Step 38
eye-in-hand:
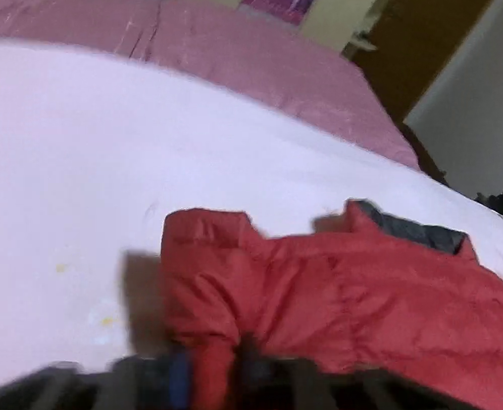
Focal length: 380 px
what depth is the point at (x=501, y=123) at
Roughly 228.0cm.

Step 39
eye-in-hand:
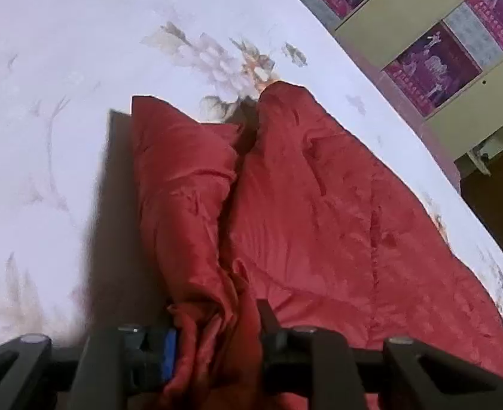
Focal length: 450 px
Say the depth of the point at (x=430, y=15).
212.7cm or so.

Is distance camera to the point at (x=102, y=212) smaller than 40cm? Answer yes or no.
Yes.

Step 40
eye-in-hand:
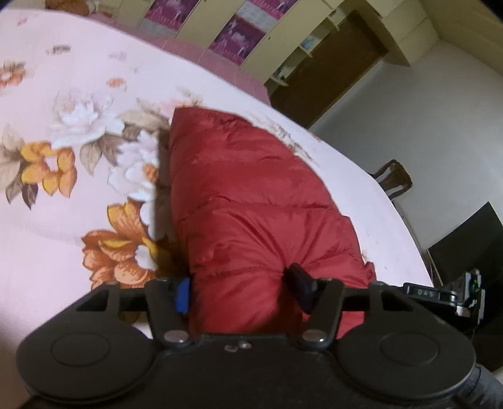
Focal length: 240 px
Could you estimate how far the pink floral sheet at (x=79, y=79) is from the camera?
Maybe 19.0cm.

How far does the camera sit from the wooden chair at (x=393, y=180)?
197.4cm.

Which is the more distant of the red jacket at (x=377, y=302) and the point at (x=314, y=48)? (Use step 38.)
Looks like the point at (x=314, y=48).

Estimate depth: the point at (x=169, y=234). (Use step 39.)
Approximately 14.6cm.

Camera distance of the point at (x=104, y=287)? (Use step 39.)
16.5cm or so.

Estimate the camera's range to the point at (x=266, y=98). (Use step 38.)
I'd say 97.1cm.

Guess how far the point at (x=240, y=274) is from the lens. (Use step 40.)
Roughly 11.4cm.

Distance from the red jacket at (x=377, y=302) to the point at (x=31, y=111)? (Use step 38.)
Looks like 21.5cm.

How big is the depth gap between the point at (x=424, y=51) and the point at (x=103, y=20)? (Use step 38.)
Roughly 166.8cm.

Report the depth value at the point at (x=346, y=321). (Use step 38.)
I'd estimate 15.7cm.

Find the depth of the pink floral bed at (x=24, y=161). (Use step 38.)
That's 16.1cm.

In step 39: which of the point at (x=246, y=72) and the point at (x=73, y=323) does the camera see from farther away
That's the point at (x=246, y=72).

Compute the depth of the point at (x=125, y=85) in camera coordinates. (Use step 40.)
I'd say 23.7cm.

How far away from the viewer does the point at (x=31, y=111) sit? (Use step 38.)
It's roughly 18.4cm from the lens.

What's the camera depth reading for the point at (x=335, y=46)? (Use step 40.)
Roughly 217.8cm.

